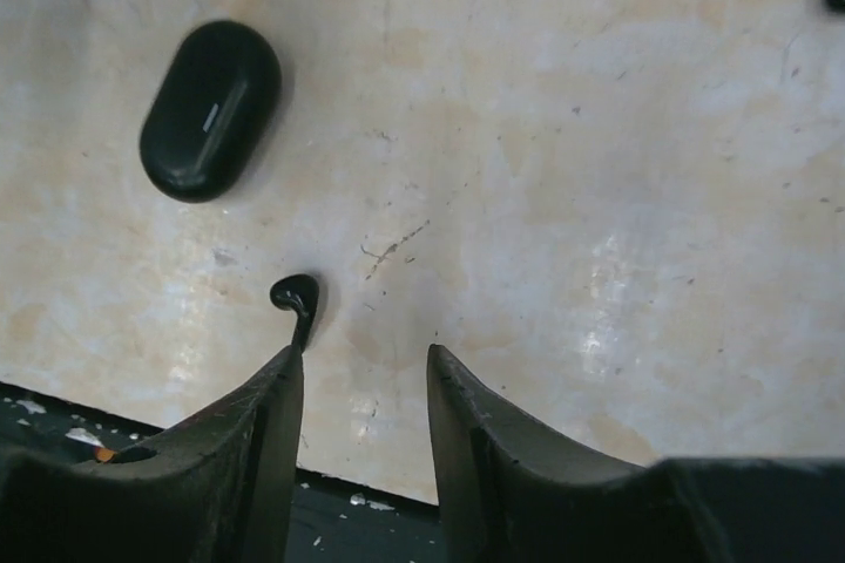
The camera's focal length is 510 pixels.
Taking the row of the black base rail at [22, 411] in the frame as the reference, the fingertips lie above it.
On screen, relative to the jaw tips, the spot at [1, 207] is higher.
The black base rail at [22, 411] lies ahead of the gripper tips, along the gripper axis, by 2 centimetres.
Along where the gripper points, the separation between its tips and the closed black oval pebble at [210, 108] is 8 centimetres.
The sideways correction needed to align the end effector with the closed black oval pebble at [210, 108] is 5 centimetres to the left.
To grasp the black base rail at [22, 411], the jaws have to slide left.
